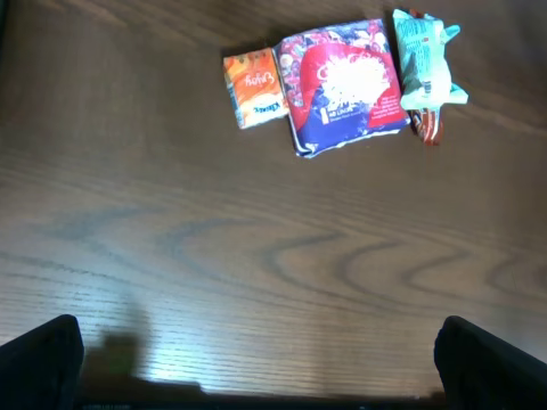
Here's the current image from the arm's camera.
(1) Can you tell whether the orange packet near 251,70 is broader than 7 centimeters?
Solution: no
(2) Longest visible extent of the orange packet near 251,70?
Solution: 7.4 centimeters
